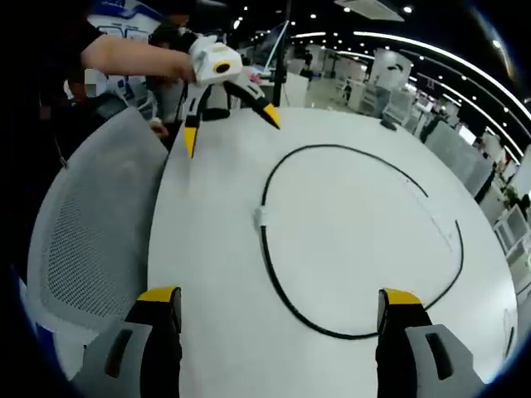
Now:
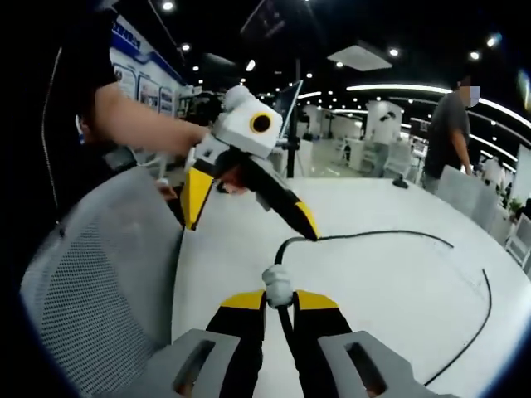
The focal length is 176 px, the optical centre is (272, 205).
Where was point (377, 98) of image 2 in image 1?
[386, 47]
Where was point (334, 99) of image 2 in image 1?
[340, 41]
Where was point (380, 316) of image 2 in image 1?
[330, 228]
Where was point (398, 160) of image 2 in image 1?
[398, 108]
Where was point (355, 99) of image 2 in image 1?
[362, 44]
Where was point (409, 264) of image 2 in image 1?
[373, 193]
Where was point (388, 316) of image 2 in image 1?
[339, 231]
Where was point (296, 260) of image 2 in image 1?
[261, 172]
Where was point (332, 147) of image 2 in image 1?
[333, 85]
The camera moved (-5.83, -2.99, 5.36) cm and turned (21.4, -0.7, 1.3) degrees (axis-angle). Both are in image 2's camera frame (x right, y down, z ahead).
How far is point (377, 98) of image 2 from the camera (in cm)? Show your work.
In image 1: (386, 47)
Lens distortion: too large to triangulate
Depth: about 414.4 cm
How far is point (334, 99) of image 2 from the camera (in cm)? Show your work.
In image 1: (340, 41)
Lens distortion: too large to triangulate
Depth: about 472.5 cm
